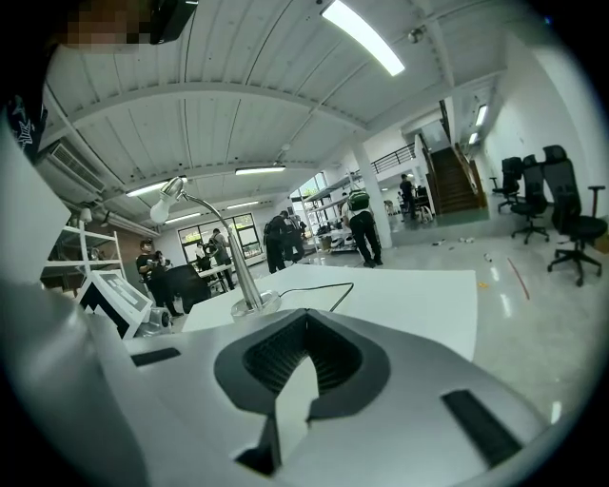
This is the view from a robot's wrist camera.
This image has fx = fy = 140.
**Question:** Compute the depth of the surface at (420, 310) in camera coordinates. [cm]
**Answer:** Estimated at 19.1 centimetres.

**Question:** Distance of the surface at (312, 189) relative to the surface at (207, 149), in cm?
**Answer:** 410.3 centimetres or so.

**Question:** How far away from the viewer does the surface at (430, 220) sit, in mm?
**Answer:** Looks like 2855 millimetres.

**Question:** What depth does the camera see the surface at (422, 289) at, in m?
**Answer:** Roughly 0.237 metres.

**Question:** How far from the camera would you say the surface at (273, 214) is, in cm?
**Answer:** 530.6 centimetres.

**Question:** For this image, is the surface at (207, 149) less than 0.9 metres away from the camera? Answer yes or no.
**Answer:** No.

